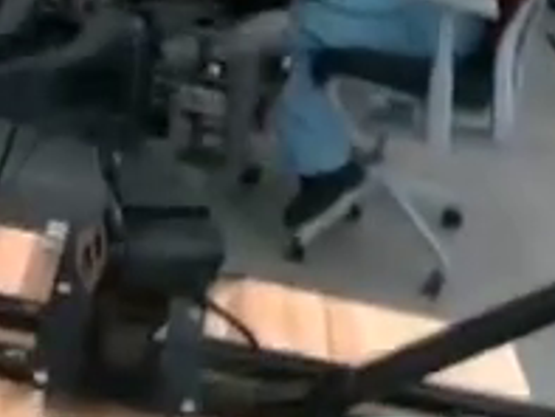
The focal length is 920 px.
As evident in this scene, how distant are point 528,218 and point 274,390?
2635mm

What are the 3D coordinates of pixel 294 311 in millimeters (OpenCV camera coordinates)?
(13, 94, 822)

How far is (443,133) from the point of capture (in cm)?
242.1

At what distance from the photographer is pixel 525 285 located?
2.788 metres

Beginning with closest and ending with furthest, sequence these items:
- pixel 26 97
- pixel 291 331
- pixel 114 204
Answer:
pixel 26 97, pixel 114 204, pixel 291 331

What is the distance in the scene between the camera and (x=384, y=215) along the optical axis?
2.885 metres

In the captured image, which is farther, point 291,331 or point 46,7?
point 291,331

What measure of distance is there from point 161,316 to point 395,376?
0.176 m

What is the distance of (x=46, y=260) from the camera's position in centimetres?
77.7

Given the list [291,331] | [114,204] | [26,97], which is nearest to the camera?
[26,97]

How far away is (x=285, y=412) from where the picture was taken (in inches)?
26.93

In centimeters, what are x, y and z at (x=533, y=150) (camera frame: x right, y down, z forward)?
(98.9, -21.4, 374.0)

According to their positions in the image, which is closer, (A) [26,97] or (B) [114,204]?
(A) [26,97]

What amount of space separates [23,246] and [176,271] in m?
0.237

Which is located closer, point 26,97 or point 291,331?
point 26,97

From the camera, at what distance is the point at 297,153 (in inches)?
95.96

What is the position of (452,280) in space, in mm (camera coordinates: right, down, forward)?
(494, 213, 2687)

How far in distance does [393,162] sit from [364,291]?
2.567 ft

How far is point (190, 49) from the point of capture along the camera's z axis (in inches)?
17.30

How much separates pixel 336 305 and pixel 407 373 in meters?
0.196

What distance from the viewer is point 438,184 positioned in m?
3.221

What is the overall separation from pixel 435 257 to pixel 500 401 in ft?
6.556

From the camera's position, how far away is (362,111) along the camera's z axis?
8.327ft
